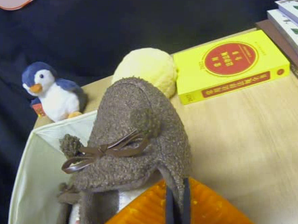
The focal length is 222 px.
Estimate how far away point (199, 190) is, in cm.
12.3
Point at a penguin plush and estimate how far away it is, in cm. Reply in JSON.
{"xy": [53, 92], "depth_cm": 55.4}
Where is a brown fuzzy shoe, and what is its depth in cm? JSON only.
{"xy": [139, 136], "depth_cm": 15.1}
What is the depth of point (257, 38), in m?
0.570
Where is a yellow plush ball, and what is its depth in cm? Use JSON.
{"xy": [146, 68], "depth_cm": 49.0}
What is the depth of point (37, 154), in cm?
34.3
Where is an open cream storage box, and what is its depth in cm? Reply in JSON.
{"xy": [35, 176], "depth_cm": 30.8}
